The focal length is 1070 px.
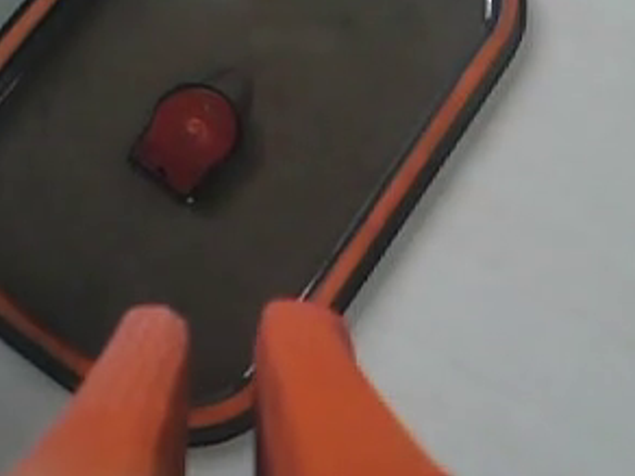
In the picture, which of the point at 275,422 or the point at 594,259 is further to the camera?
the point at 594,259

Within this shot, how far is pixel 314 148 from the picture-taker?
387 millimetres

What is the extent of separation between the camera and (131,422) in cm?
9.1

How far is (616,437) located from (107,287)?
0.587ft

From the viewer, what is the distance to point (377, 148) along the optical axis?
1.277 feet

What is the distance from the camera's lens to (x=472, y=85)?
389 millimetres

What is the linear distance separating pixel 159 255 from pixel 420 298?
0.09 meters

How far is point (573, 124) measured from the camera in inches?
15.89

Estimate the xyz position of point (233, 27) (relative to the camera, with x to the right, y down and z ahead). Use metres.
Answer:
(-0.031, -0.078, 0.392)

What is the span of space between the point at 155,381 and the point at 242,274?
27.7cm

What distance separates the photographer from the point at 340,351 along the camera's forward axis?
107mm

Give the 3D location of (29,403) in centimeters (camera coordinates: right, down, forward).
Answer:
(-9.6, 5.4, 36.0)

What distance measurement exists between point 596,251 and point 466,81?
76 mm

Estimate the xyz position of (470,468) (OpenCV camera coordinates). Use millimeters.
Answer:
(50, 75, 375)

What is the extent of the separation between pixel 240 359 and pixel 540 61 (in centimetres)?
15.8

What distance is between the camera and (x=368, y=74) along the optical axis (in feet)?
1.29

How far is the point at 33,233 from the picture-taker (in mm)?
368

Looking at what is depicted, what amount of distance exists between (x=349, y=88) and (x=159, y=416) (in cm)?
30.9

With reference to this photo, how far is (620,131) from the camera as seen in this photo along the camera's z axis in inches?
15.97
